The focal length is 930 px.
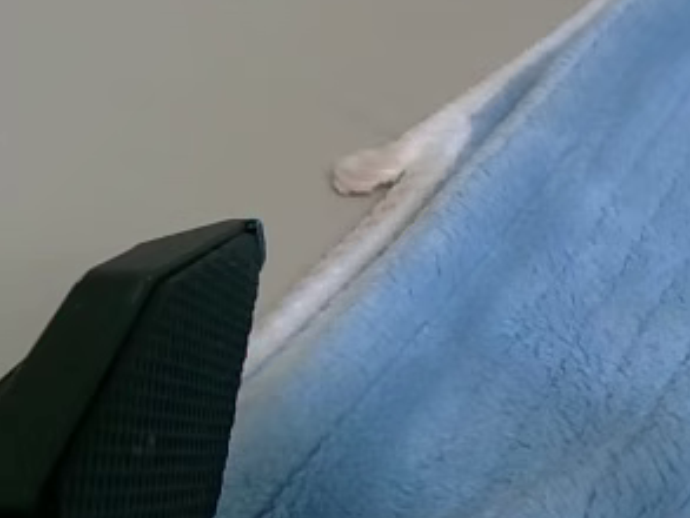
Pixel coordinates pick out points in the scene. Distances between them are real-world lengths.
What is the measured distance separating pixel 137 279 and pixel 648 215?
6.71 inches

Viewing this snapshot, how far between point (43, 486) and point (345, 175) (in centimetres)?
17.1

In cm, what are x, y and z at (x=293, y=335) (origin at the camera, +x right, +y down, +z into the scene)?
(-1.0, 1.5, 19.1)

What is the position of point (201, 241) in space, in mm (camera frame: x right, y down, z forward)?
(-14, -2, 93)

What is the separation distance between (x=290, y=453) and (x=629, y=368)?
0.236 ft

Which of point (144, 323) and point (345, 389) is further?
point (345, 389)

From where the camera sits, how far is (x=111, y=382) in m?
0.070

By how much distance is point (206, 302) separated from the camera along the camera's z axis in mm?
88

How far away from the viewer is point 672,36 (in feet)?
0.922

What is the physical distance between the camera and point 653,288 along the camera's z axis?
20.6 cm

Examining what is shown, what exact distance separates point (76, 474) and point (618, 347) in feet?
0.485

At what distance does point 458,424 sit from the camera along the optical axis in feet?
0.584

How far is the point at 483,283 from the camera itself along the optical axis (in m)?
0.201

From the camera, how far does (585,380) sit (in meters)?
0.186

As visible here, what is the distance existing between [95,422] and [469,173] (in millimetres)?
165

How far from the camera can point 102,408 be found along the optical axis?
69 mm

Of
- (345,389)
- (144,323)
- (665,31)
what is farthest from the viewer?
(665,31)

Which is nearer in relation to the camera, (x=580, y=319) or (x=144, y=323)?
(x=144, y=323)

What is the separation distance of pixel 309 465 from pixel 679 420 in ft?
0.238

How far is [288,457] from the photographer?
0.544 ft

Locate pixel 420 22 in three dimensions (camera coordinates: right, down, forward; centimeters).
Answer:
(2.3, -7.4, 28.3)

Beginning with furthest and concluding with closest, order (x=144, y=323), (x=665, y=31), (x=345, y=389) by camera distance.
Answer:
(x=665, y=31)
(x=345, y=389)
(x=144, y=323)
